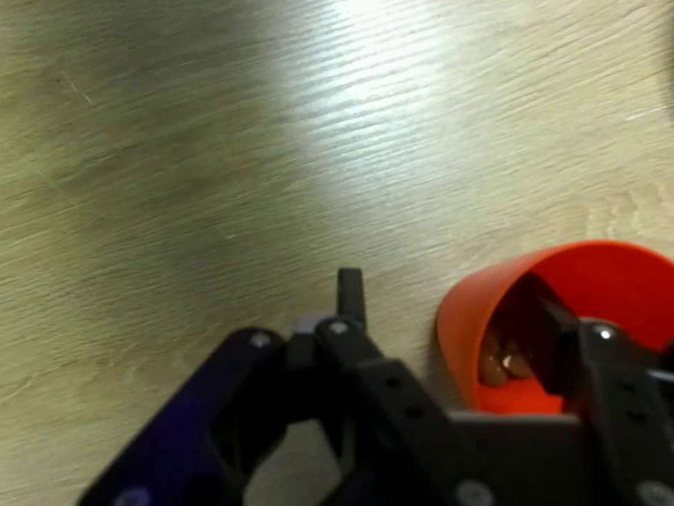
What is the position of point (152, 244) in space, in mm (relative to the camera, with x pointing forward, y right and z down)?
(289, -104, -5)

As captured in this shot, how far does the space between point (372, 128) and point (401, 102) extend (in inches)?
0.89

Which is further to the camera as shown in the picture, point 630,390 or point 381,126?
point 381,126

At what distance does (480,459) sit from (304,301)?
0.217 m

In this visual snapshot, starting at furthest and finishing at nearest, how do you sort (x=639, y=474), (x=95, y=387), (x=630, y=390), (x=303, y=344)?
1. (x=95, y=387)
2. (x=303, y=344)
3. (x=630, y=390)
4. (x=639, y=474)

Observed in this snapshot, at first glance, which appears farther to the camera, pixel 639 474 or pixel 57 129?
pixel 57 129

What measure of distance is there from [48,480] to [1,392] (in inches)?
2.18

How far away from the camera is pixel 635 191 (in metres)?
0.292

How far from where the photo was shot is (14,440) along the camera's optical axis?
0.286 metres

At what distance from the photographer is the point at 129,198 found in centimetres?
28.9

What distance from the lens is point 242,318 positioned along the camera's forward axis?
0.946 feet

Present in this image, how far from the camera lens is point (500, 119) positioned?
0.958 ft

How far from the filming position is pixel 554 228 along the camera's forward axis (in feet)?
0.956

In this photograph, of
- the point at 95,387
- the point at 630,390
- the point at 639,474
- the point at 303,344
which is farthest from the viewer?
the point at 95,387

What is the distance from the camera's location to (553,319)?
0.136m

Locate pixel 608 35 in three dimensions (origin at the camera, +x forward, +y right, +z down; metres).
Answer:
(0.294, 0.154, -0.123)

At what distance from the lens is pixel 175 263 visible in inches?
11.36

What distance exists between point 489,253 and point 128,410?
22.1 cm

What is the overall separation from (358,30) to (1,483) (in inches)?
12.71

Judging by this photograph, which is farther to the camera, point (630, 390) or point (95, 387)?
point (95, 387)

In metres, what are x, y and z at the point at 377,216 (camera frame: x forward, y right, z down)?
(0.290, 0.023, -0.021)

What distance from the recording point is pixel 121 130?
29.0cm

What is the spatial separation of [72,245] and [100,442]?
111mm
